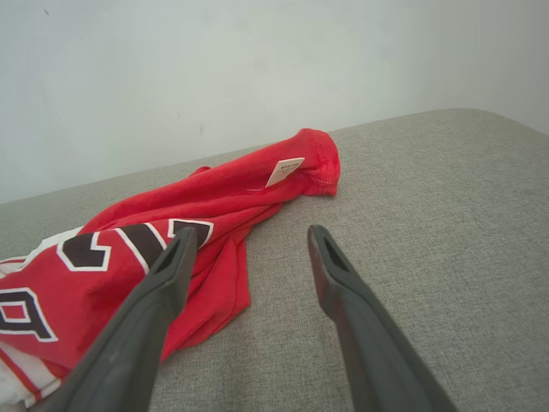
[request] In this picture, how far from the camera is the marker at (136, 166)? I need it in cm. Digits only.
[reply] no marker in this image
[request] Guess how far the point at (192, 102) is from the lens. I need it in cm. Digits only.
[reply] 51.8
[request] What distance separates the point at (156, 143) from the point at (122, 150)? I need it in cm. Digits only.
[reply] 7.4
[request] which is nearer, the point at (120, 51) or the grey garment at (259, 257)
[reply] grey garment not visible
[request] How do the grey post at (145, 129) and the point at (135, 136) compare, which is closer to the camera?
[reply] not in frame
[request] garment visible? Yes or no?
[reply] yes
